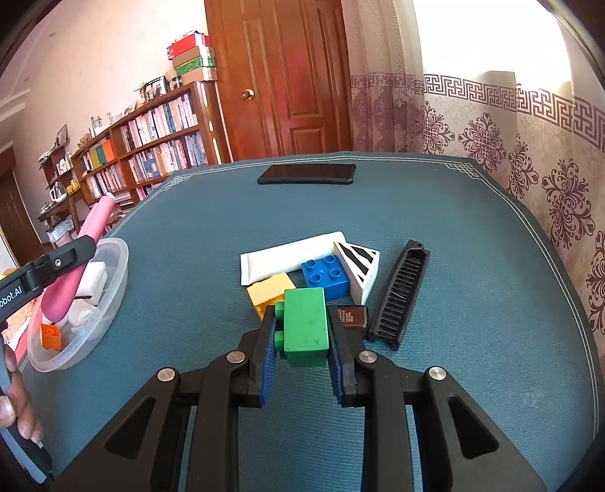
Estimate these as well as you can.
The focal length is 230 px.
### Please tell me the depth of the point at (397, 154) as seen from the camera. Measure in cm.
about 43.6cm

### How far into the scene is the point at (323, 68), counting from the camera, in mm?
about 948mm

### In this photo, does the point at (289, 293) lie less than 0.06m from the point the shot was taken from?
no

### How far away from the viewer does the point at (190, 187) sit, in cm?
about 45.0cm

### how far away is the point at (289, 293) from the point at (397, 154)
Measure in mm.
about 456mm

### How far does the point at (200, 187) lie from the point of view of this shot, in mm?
about 436mm

